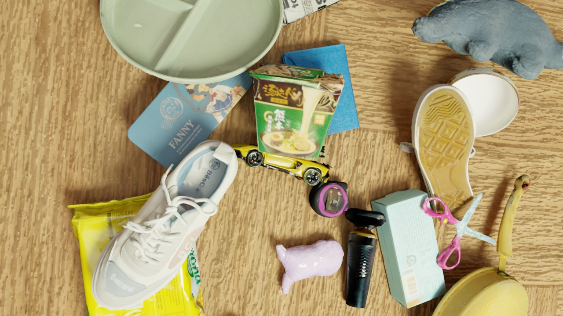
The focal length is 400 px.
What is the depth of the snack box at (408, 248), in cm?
64.3
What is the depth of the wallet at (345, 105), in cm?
60.4
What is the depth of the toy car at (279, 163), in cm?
57.7
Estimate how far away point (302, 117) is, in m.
0.477
